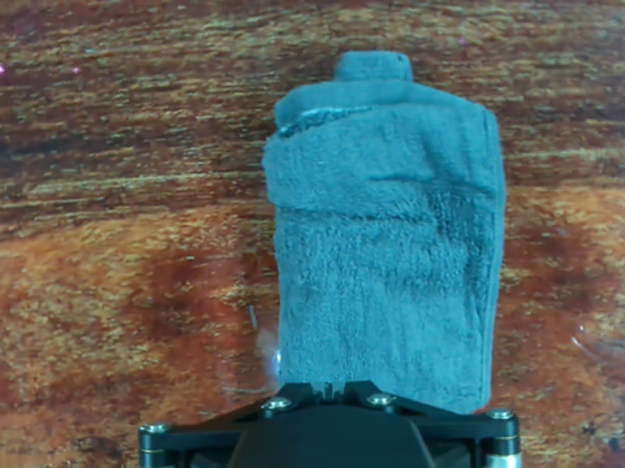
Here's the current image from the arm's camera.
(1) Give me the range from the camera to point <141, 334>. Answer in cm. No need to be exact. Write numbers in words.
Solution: thirty-five centimetres
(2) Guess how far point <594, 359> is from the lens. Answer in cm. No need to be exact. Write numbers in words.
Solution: thirty-six centimetres
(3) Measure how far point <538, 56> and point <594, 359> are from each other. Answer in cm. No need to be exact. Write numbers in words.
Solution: nineteen centimetres
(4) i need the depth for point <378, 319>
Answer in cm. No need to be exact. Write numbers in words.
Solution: thirty-one centimetres
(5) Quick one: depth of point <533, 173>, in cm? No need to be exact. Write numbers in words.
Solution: thirty-four centimetres
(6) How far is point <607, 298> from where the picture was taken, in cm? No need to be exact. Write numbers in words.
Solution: thirty-five centimetres
